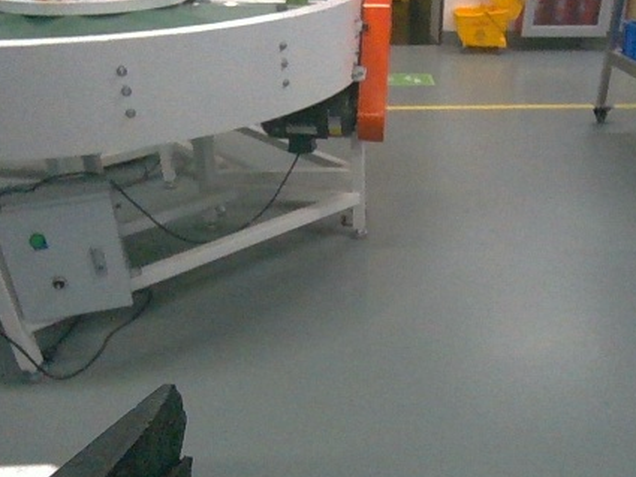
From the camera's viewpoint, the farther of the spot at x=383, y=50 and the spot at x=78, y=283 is the spot at x=383, y=50.
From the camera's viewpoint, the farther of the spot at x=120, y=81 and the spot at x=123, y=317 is the spot at x=123, y=317.
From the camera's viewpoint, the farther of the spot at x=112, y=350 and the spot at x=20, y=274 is the spot at x=112, y=350.
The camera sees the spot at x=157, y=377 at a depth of 1.64 m.
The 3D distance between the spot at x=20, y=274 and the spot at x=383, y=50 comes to 1.17 m.
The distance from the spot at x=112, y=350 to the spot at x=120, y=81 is 0.79 m.
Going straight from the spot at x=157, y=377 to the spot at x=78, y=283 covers 0.32 m.
